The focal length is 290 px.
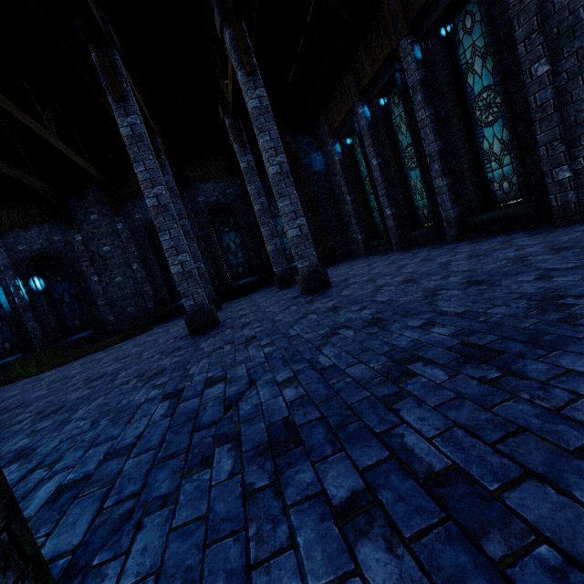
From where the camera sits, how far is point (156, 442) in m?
2.36

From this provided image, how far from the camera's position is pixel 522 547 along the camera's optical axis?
0.90m

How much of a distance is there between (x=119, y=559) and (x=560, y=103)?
8.34 m

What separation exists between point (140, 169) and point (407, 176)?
8581 millimetres

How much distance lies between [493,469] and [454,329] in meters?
1.61

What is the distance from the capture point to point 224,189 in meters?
14.5

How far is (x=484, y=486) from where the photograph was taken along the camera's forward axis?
3.69 ft

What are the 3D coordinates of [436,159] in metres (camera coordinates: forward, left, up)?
(8.30, -4.11, 3.77)

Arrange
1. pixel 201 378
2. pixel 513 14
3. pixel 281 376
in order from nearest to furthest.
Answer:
pixel 281 376, pixel 201 378, pixel 513 14

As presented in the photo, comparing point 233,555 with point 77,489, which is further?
point 77,489

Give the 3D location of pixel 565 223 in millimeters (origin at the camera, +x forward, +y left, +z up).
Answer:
(5801, -5429, 1369)

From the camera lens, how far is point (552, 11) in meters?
5.00

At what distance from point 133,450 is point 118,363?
4989mm

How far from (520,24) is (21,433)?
1038 cm

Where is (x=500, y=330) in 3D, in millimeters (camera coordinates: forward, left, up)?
(2322, -1658, -308)

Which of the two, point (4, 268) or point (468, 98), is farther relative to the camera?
point (4, 268)

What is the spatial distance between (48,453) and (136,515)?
2.07 metres

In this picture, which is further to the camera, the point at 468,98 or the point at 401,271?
the point at 468,98

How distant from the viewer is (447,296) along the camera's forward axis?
3.67 meters

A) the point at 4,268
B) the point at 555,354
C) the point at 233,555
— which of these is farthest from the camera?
the point at 4,268

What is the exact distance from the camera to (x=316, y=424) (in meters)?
1.87

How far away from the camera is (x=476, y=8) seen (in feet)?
21.4

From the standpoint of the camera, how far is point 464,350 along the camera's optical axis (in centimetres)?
220
